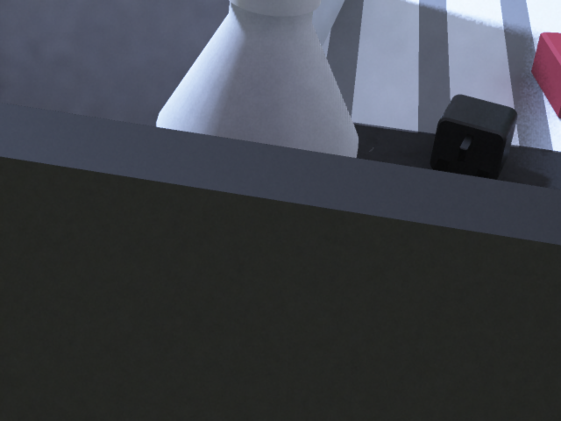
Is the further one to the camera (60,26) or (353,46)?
(353,46)

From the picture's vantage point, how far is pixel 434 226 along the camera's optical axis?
22.6 cm

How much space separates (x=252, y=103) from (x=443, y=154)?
0.992 feet

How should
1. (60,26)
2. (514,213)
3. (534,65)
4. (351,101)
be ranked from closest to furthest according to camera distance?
(514,213) → (60,26) → (351,101) → (534,65)

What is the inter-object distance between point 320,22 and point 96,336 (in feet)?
1.706

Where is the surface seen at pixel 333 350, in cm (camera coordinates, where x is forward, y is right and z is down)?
(24.4, 1.1, 2.8)

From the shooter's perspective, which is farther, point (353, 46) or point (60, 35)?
point (353, 46)

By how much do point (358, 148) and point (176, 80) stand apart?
0.362ft

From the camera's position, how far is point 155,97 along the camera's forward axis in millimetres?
649

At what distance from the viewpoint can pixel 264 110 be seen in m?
0.371

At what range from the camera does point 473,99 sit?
0.668m

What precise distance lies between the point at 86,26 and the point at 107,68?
0.082ft

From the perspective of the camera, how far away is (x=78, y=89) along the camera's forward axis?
2.157ft

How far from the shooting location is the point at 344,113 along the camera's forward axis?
0.393 metres

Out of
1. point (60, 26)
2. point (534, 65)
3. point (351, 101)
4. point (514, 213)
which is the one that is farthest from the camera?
point (534, 65)

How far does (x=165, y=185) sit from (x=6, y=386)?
65 millimetres

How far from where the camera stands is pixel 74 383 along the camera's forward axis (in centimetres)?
25.8

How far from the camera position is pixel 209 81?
37.7cm

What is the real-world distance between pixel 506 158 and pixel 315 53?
315 millimetres

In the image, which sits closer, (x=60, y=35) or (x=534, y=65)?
(x=60, y=35)

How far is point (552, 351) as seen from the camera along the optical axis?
0.237 metres

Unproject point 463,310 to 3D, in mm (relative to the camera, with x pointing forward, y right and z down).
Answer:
(235, 35, 19)

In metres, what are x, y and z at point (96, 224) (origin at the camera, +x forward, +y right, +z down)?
(0.235, -0.035, 0.003)
